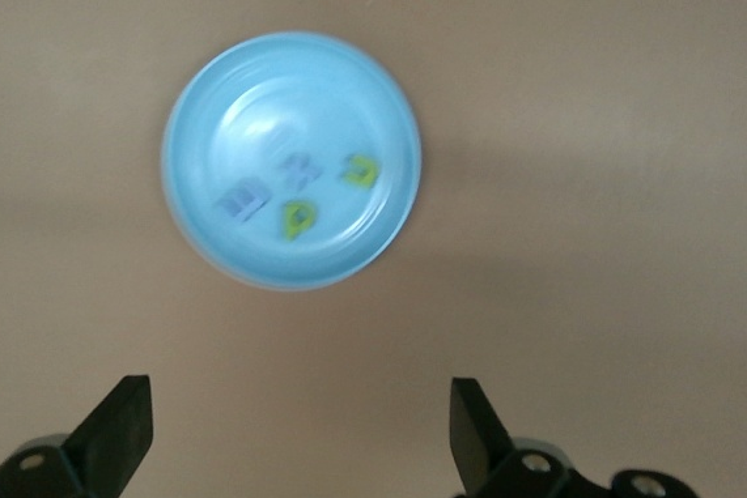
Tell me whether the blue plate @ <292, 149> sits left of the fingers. Yes
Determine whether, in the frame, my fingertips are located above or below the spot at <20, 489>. Above
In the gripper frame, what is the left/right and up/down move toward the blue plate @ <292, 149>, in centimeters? 2.3 left / 9.3 up
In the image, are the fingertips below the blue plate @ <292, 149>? Yes
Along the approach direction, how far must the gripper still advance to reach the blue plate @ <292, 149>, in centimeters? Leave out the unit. 26.0
